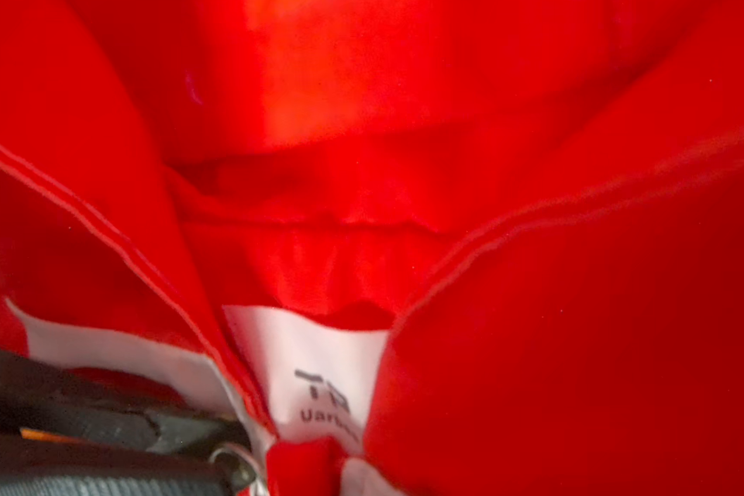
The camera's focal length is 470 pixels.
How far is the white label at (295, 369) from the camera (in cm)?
10.3
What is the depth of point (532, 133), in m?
0.064
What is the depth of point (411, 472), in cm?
8.3
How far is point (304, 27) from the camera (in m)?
0.074
